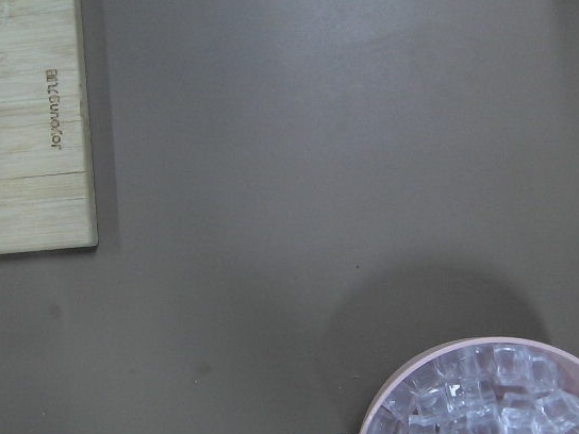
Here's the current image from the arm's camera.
**Q: distance between the surface at [31, 109] and the surface at [333, 279]?
(A) 35.2 inches (B) 17.0 inches (C) 24.5 inches (D) 11.8 inches**
D

**Distance of the surface at [276, 314] relative to the surface at [108, 95]?
(A) 9.7 inches (B) 20.2 inches**
A

**Estimate how far from the lens the surface at [221, 206] is.
(A) 4.5 inches (B) 8.7 inches (C) 2.3 inches (D) 17.0 inches**
D

**How far is it from the surface at [221, 206] over to the surface at [167, 382]?
(A) 12.8 inches (B) 25.9 inches (C) 6.4 inches**
C

